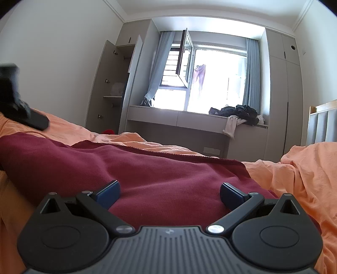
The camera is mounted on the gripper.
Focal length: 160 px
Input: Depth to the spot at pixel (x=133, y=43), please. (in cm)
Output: 202.1
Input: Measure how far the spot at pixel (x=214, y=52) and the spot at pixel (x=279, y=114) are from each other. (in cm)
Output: 169.5
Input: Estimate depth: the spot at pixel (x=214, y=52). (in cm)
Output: 245.9
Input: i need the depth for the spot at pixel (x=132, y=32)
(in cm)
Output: 202.1
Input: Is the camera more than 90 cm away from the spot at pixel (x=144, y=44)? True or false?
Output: True.
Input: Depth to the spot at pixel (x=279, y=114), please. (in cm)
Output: 158.3
